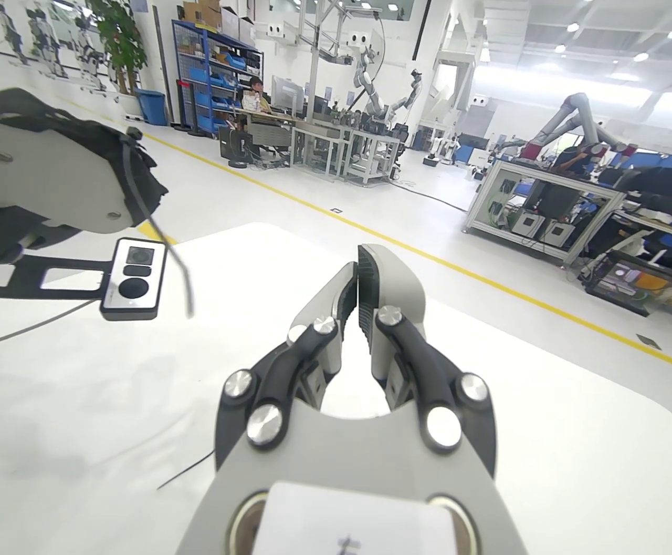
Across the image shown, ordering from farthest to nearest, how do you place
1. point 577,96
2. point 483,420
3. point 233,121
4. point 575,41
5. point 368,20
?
point 575,41
point 368,20
point 233,121
point 577,96
point 483,420

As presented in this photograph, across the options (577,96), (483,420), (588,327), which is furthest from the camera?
(577,96)

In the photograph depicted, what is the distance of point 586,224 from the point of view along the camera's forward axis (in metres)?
2.515

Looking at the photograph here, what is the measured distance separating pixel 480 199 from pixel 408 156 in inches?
149.10

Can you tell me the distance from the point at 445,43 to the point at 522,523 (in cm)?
697.8

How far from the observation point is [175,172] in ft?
8.784

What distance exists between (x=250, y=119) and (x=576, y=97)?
4.020 meters

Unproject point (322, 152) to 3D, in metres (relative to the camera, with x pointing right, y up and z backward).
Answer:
(-0.601, 1.917, -4.182)

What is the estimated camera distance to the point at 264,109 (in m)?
3.623

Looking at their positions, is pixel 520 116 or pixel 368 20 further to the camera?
pixel 520 116

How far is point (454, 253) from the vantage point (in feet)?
8.192

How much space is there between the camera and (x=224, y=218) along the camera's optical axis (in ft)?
6.675

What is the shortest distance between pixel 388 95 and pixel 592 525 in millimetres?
5813

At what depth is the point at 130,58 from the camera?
11.919 feet

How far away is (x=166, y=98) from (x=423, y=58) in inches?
191.91

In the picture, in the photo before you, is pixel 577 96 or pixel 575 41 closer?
pixel 577 96

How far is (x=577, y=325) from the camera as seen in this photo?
6.024 feet

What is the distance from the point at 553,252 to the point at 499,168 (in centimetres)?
112.8

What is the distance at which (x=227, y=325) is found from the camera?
0.374 m

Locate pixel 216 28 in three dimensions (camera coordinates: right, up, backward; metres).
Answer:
(-2.145, 3.527, -3.587)

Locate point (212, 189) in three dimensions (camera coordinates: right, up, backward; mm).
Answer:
(-1542, 745, -2513)

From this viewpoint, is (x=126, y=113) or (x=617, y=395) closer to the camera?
(x=617, y=395)

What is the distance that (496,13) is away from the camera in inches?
177.93
